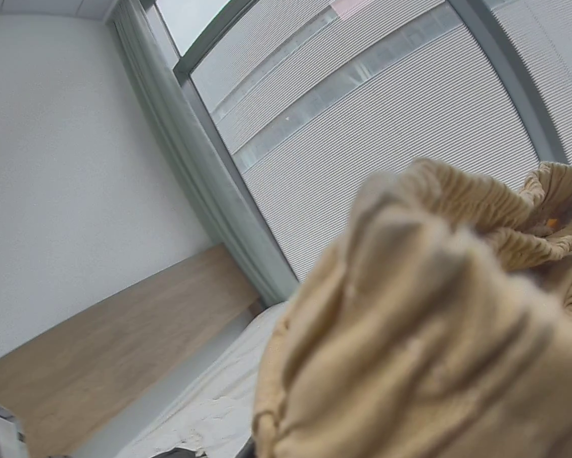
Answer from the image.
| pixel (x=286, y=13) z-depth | 114.2cm |
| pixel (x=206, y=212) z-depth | 150.5cm |
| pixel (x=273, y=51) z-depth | 124.0cm |
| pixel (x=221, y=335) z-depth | 128.0cm |
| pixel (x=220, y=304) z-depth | 132.3cm |
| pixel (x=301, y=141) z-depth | 130.0cm |
